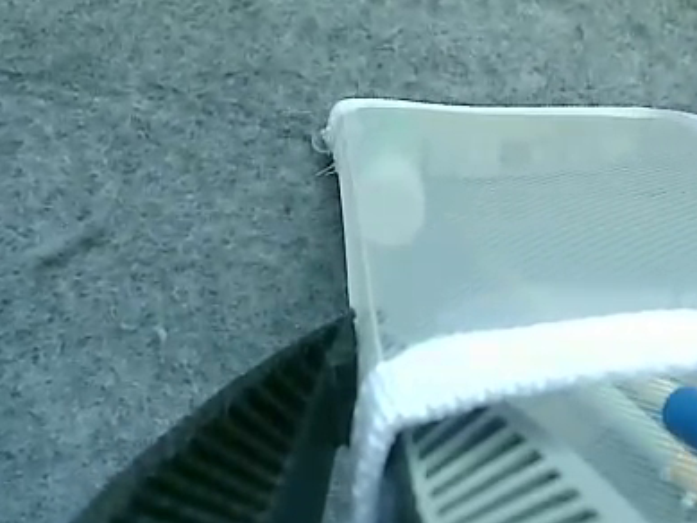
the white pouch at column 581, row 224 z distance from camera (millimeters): 267
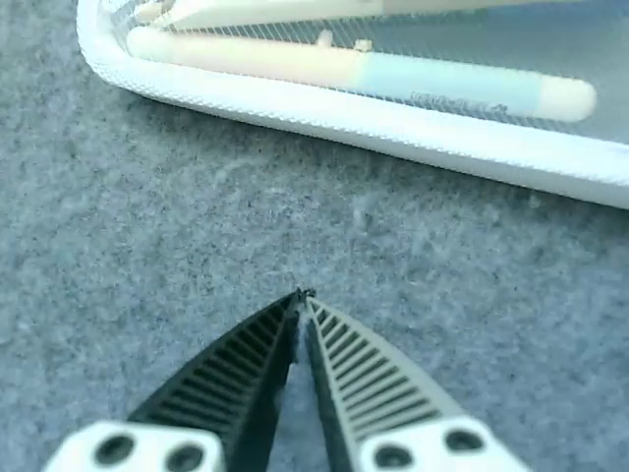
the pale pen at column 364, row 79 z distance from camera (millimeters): 132
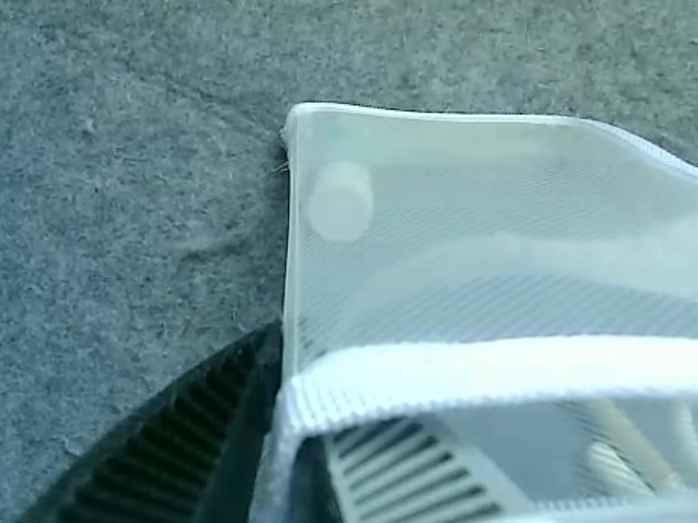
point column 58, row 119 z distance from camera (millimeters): 285
